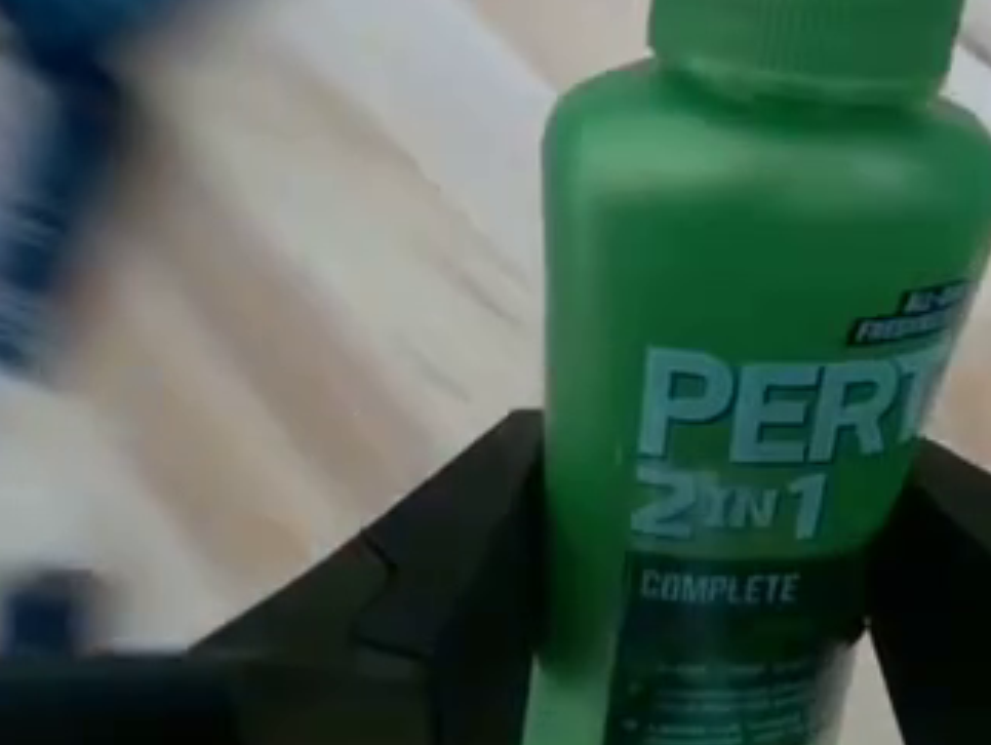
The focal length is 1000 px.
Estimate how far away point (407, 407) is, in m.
0.28
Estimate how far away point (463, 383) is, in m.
0.28
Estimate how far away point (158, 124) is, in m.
0.32
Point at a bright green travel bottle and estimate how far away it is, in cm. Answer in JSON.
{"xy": [774, 189], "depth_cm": 6.9}
